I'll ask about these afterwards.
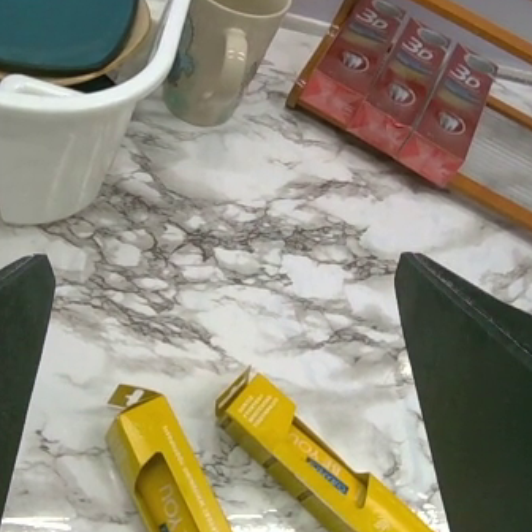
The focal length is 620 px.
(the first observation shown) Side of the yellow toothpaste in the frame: left.
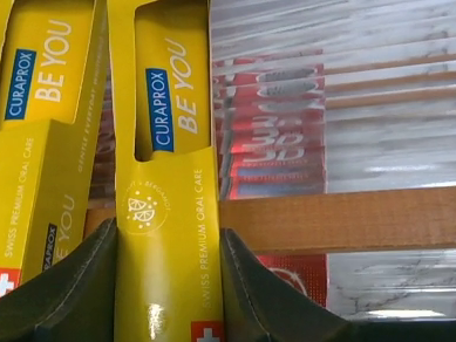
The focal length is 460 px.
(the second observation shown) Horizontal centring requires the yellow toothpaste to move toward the right.
